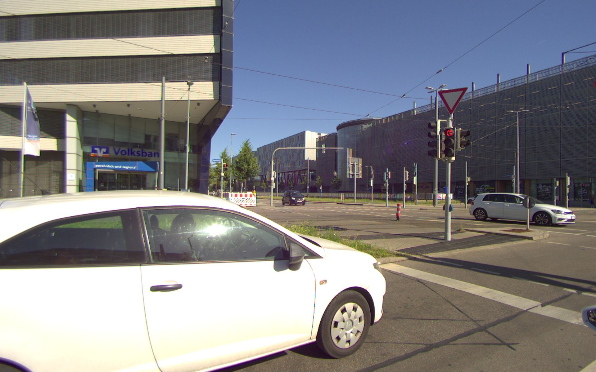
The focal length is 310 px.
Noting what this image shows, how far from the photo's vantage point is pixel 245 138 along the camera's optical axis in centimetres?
3669

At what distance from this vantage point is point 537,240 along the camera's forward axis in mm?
8732

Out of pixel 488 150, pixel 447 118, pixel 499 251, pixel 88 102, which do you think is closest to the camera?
pixel 499 251

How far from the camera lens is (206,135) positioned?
31.2 metres

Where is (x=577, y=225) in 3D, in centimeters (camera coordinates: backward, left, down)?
(-1271, -1154, 150)

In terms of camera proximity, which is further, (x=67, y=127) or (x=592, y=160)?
(x=592, y=160)

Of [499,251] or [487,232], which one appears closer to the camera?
[499,251]

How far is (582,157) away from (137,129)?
215 feet

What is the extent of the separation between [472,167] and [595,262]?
221 ft

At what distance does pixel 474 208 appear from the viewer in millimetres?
16146

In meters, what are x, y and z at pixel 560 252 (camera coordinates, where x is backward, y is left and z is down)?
(-7.35, -6.26, 1.49)

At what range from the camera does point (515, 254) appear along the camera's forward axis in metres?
7.00

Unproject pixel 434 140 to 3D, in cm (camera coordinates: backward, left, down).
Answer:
(-902, -395, -135)

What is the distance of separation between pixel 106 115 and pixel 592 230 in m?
36.1

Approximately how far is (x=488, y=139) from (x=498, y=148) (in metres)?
2.83

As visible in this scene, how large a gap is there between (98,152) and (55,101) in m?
5.18

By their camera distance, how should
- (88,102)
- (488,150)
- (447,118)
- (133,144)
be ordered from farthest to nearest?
(488,150) > (133,144) > (88,102) > (447,118)

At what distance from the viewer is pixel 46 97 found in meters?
26.0

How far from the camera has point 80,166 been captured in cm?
2885

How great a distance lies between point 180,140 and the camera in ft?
109

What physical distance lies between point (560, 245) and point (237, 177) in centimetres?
3159

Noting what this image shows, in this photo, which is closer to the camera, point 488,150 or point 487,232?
point 487,232

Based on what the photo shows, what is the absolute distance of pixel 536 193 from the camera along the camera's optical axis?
55.9 metres
